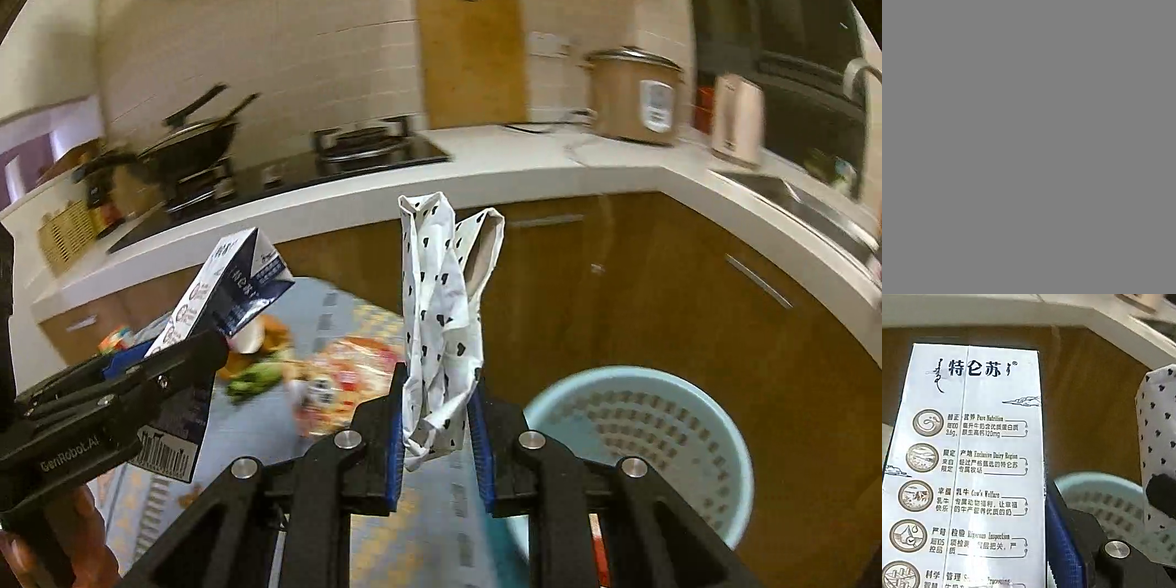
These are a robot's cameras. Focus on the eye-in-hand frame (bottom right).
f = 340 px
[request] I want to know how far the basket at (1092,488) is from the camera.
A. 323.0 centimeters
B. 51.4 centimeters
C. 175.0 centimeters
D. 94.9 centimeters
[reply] B
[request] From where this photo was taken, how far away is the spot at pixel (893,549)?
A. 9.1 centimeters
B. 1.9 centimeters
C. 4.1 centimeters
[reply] A
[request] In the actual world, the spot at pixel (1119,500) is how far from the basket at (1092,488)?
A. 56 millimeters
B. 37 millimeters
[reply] A
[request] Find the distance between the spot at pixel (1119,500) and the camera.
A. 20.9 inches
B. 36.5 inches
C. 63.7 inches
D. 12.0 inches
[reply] A
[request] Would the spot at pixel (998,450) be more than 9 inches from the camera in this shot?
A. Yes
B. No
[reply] B
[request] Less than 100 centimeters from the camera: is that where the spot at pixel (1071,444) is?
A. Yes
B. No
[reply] A
